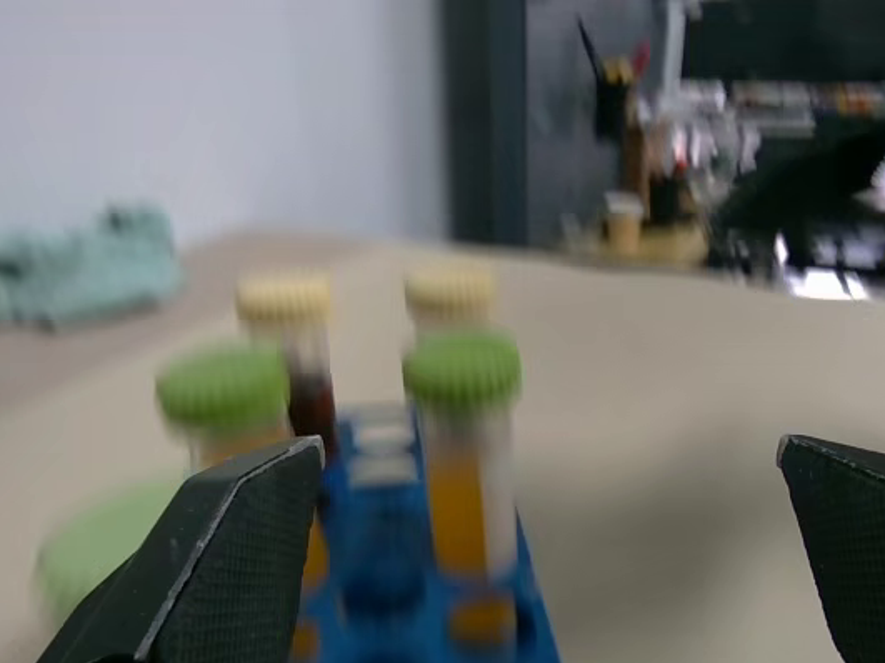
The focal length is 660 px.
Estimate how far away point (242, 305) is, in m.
0.230
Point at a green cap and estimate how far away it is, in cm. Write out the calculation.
Pixel: (459, 373)
Edge pixels: (404, 379), (521, 365)
Apparent size = sqrt((521 - 404)^2 + (379 - 365)^2) = 118 px
Actual size ≈ 3.2 cm
Depth = focal length * actual size / apparent size = 660 * 3.2 / 118 = 17.9 cm
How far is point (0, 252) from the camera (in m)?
0.545
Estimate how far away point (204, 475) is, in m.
0.079
